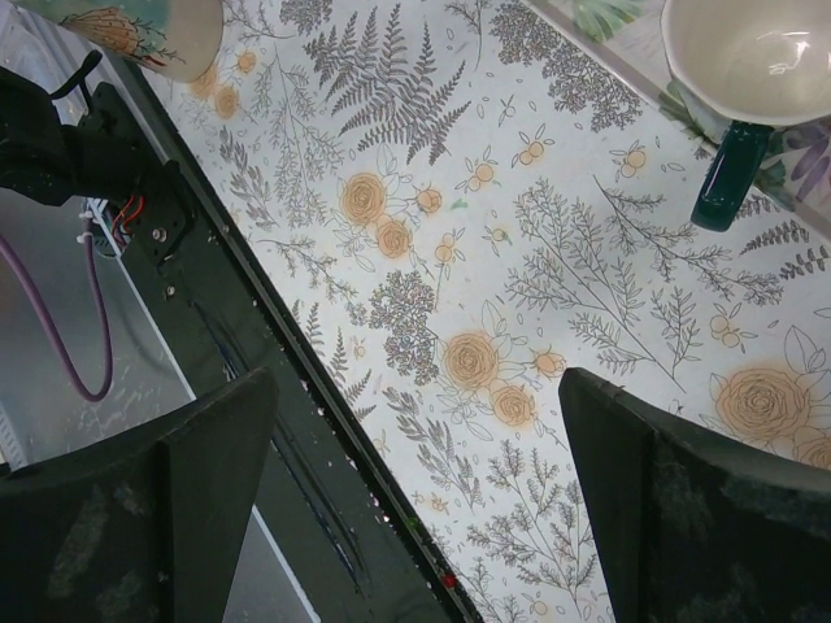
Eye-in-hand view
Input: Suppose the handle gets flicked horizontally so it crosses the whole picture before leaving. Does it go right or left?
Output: left
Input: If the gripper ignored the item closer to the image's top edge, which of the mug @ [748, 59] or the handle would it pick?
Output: the handle
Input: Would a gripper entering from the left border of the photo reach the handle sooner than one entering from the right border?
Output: no
